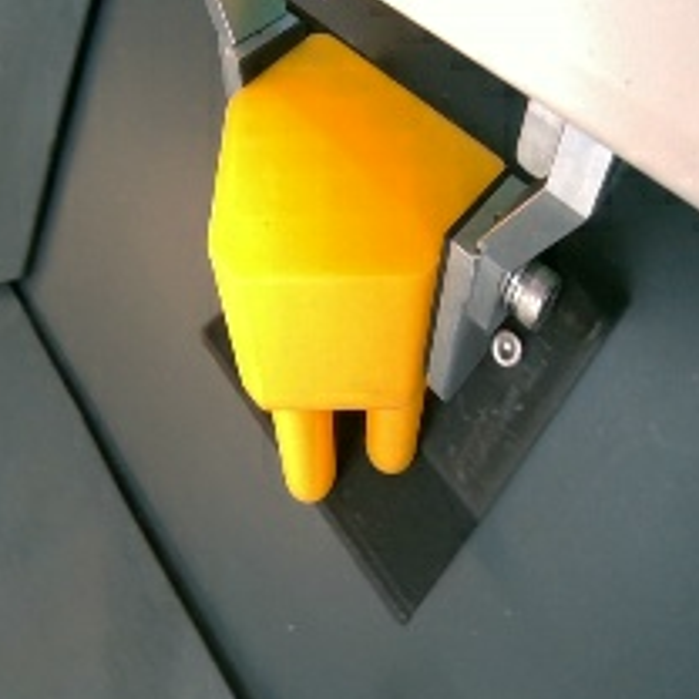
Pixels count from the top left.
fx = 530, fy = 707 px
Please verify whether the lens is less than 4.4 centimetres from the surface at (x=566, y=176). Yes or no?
no
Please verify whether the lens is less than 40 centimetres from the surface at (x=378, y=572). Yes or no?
yes
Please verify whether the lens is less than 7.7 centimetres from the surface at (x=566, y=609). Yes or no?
no
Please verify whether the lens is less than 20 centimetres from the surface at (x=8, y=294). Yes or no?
no
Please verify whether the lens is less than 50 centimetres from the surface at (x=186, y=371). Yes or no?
yes
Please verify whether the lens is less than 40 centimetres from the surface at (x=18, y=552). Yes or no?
yes
